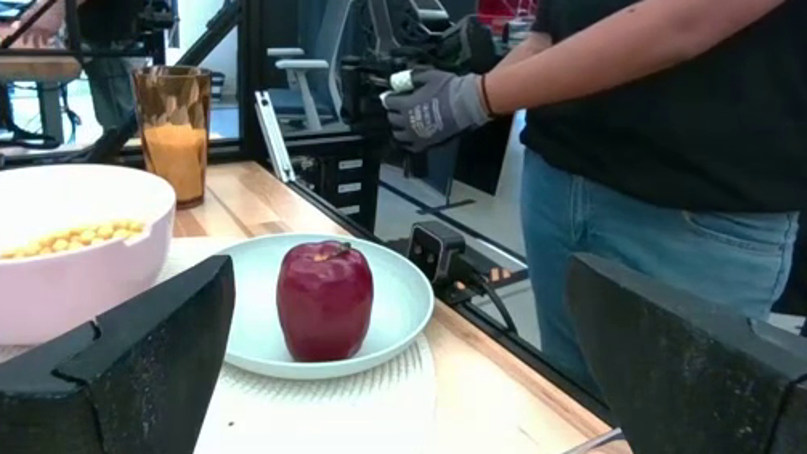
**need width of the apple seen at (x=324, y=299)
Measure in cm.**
6.3 cm.

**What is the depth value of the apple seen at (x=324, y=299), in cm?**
32.5 cm.

